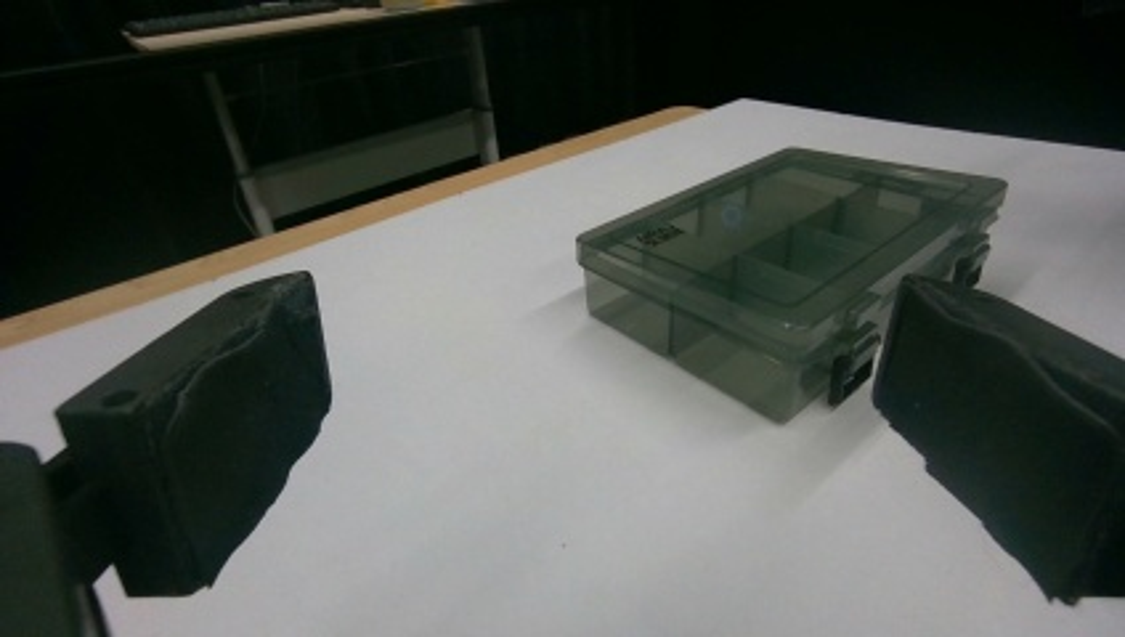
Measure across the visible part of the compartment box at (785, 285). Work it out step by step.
True size ≈ 21.0 cm
Edges: (646, 344), (1004, 195)
Size in pixels = √((1004 − 646)² + (344 − 195)²) = 388 px
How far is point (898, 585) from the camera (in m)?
0.180
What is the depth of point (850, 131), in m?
0.574
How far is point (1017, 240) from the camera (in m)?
0.363
